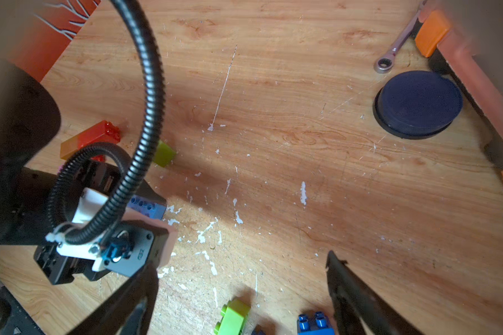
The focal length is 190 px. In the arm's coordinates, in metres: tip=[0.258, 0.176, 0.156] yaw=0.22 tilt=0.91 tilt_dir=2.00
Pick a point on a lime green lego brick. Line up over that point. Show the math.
Lime green lego brick: at (235, 311)
Spot straight below the gripper: (274, 260)
Gap right in the picture ≈ -0.042 m
Gap up in the picture ≈ -0.045 m
Picture right, in the arm's axes = (cos(yaw), sin(yaw)) = (cos(0.22), sin(0.22)) = (0.976, 0.218)
Picture up, in the arm's axes = (-sin(yaw), cos(yaw)) = (-0.218, 0.976)
Move = gap right × picture right + gap up × picture up = -0.042 × (0.976, 0.218) + (-0.045) × (-0.218, 0.976) = (-0.031, -0.053) m
Goal = tip + move = (0.258, 0.176) + (-0.031, -0.053) = (0.227, 0.123) m
Distance to move = √((-0.031)² + (-0.053)²) = 0.061 m
Lined up before the move (within 0.02 m)? 0.061 ≥ 0.02, so no
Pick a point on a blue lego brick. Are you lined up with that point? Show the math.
Blue lego brick: at (150, 208)
Spot straight below the gripper: (274, 260)
Gap right in the picture ≈ -0.087 m
Gap up in the picture ≈ 0.038 m
Picture right, in the arm's axes = (cos(yaw), sin(yaw)) = (cos(0.22), sin(0.22)) = (0.976, 0.218)
Picture up, in the arm's axes = (-sin(yaw), cos(yaw)) = (-0.218, 0.976)
Move = gap right × picture right + gap up × picture up = -0.087 × (0.976, 0.218) + 0.038 × (-0.218, 0.976) = (-0.093, 0.018) m
Goal = tip + move = (0.258, 0.176) + (-0.093, 0.018) = (0.165, 0.194) m
Distance to move = √((-0.093)² + 0.018²) = 0.095 m
Lined up (within 0.02 m)? 0.095 ≥ 0.02, so no
